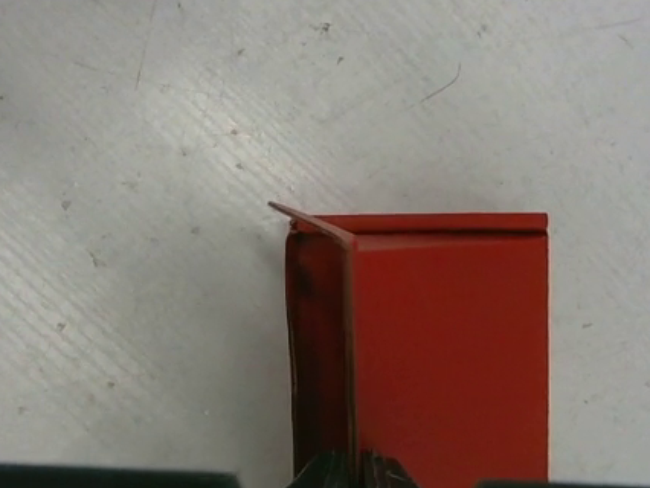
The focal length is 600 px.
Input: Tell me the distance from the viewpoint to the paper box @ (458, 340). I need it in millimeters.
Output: 141 millimeters
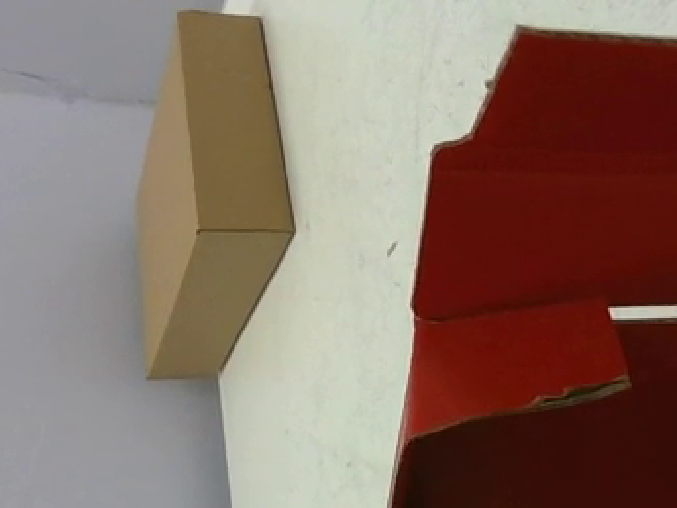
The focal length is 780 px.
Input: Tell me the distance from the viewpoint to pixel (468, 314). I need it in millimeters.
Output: 112 millimeters
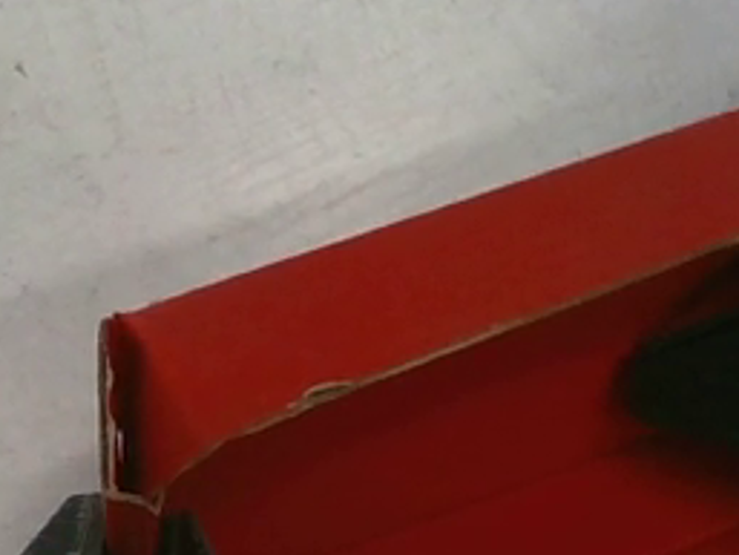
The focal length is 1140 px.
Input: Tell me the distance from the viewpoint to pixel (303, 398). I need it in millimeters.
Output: 122 millimeters
